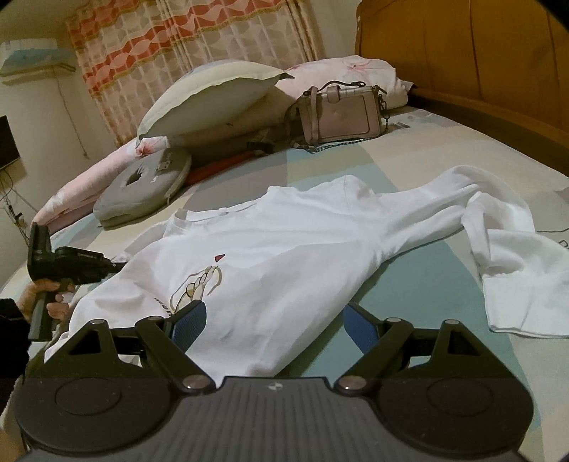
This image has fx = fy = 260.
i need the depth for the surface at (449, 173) about 26.7 centimetres
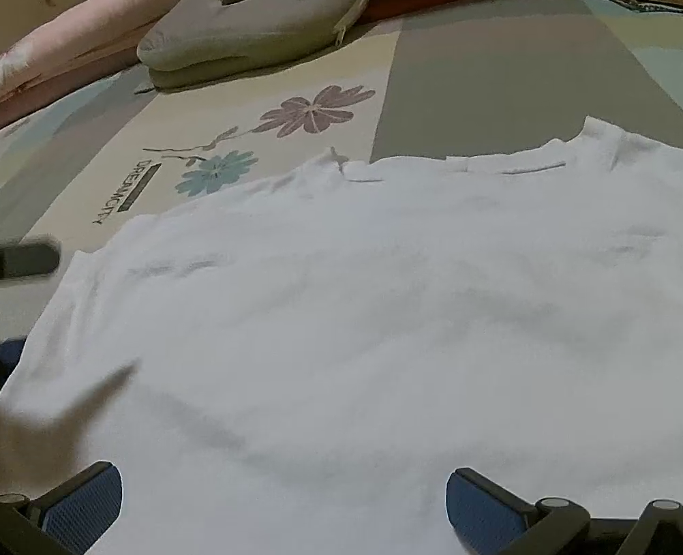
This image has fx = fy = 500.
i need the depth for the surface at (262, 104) about 50.2 centimetres
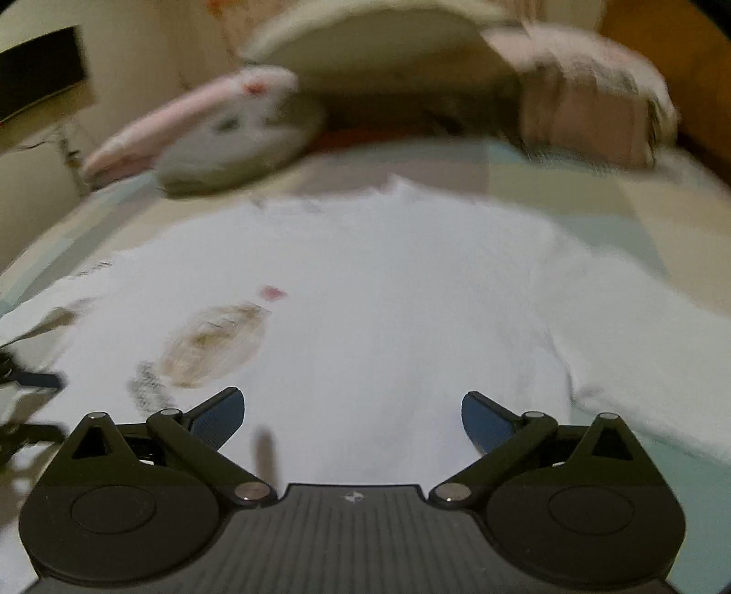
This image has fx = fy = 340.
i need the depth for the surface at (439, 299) about 21.1 centimetres
